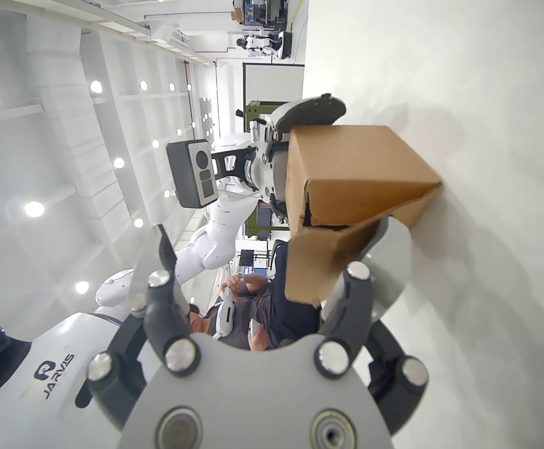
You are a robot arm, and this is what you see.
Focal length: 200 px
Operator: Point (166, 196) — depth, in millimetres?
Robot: 6234
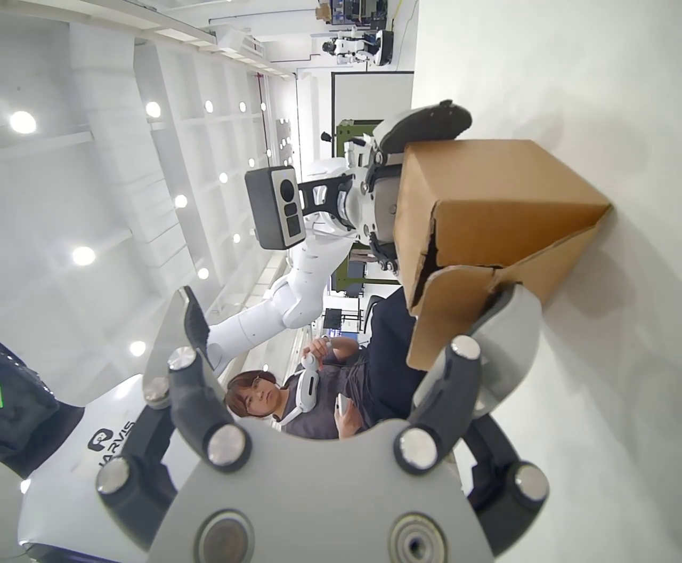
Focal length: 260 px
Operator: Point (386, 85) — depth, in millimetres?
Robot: 1337
